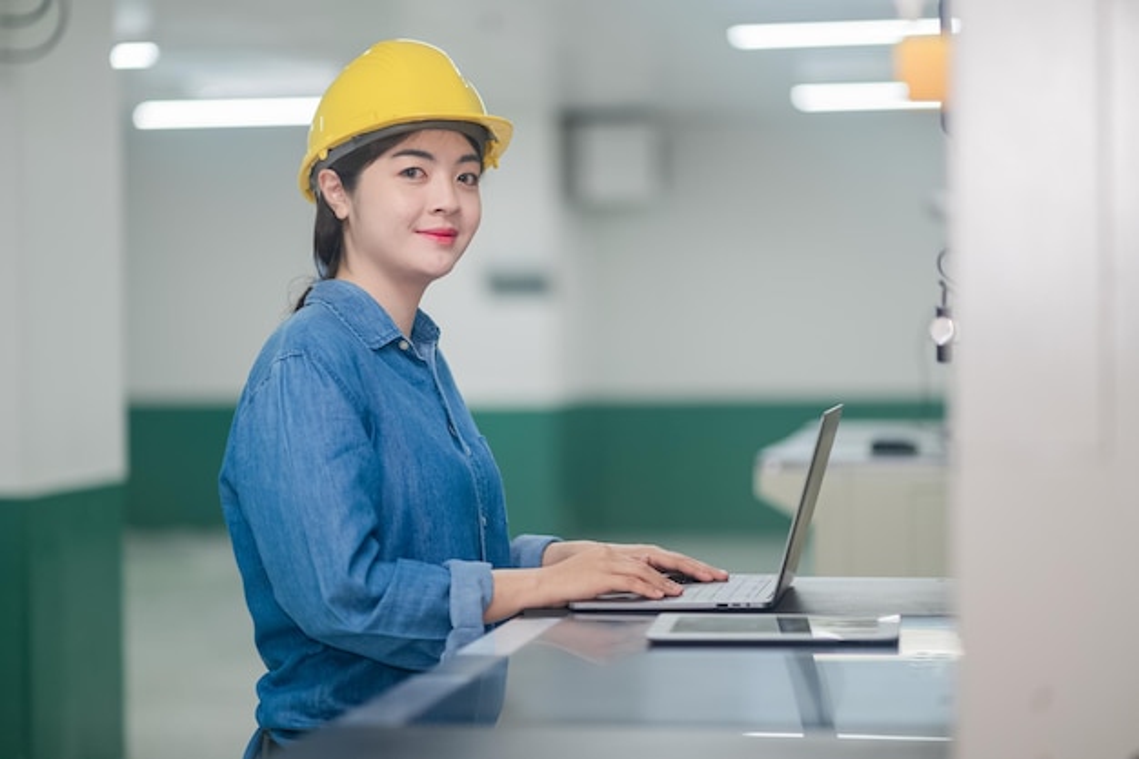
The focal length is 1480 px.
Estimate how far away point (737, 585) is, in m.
1.96
